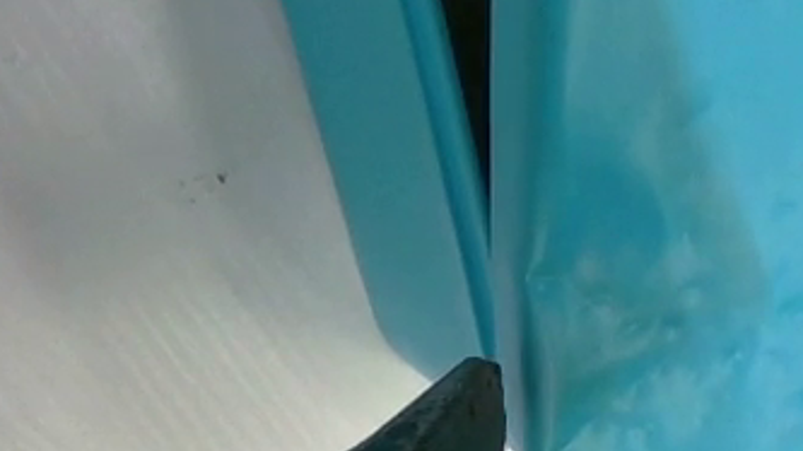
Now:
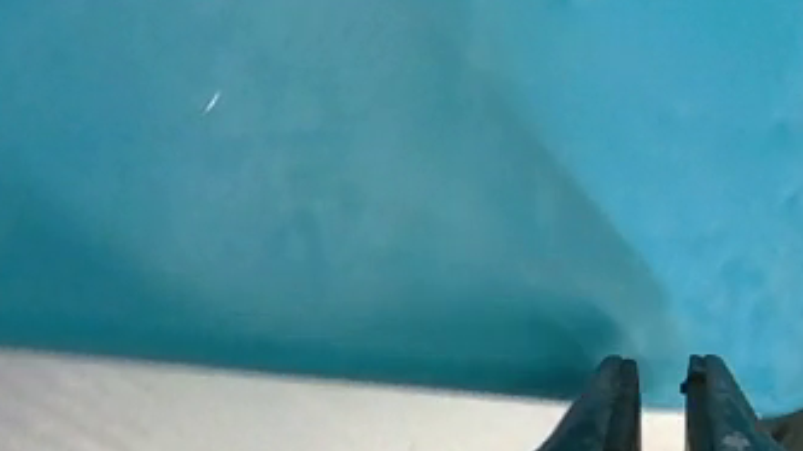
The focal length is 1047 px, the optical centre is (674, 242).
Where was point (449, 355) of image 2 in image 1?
moved
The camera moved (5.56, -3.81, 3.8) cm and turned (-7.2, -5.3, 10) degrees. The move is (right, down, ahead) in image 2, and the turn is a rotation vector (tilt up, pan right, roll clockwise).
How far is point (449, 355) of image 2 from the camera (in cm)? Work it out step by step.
In image 1: it moved, so can't triangulate
Depth ~ 17.1 cm
